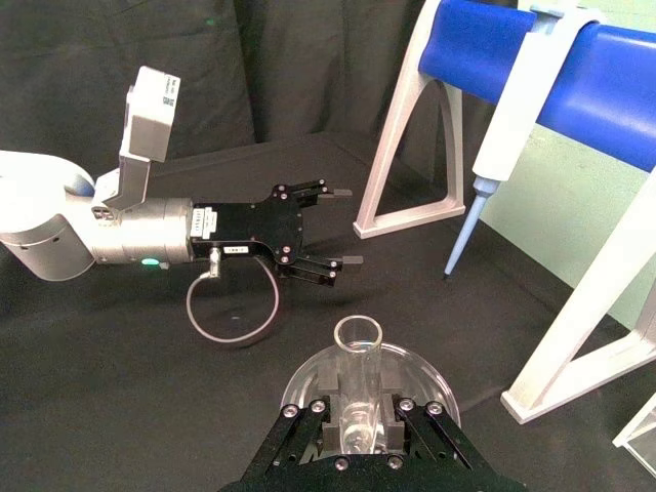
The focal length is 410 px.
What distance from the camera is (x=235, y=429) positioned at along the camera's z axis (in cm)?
32.6

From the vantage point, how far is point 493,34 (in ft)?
1.094

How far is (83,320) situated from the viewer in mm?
418

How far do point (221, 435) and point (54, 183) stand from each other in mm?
241

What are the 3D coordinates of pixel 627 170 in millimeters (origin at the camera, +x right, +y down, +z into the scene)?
(478, -121, 635)

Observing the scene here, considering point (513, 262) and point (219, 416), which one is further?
point (513, 262)

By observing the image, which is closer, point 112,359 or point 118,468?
point 118,468

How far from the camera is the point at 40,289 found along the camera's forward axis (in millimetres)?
454

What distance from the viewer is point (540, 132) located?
0.765 meters

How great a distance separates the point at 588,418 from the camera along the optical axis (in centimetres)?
33.0

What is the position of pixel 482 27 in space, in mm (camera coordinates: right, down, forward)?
(133, -189, 344)

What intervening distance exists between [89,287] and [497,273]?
471mm

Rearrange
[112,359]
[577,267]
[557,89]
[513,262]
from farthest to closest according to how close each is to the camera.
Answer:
[577,267]
[513,262]
[112,359]
[557,89]

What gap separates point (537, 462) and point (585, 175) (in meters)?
0.571

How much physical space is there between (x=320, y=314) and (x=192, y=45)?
47.5 cm

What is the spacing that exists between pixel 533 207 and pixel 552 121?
59.1cm

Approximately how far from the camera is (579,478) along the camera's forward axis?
0.969 ft

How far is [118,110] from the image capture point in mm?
644

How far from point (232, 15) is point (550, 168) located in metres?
0.624

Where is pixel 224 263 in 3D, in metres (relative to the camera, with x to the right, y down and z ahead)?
(-0.122, 0.021, 0.484)

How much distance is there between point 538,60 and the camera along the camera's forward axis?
26.8 cm

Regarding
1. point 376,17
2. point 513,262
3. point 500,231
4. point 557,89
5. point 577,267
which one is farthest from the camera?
point 500,231

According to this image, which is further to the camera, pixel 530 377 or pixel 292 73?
pixel 292 73
